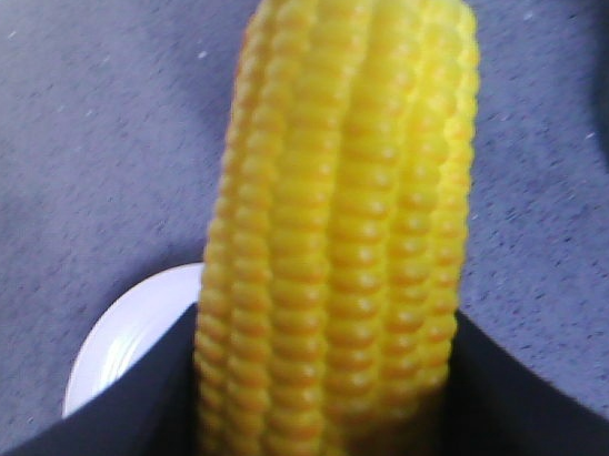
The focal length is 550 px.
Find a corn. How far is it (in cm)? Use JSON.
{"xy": [326, 324], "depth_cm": 8.1}
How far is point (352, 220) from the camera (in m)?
0.08
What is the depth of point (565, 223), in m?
0.30
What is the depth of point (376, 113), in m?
0.08
